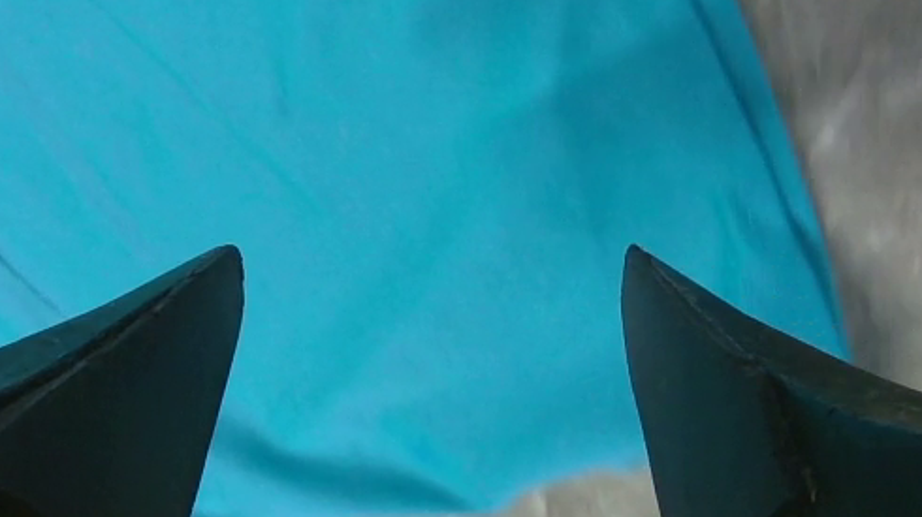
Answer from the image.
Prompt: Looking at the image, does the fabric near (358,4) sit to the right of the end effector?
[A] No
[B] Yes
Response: [A]

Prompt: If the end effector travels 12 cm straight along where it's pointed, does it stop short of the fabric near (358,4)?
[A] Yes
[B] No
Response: [B]

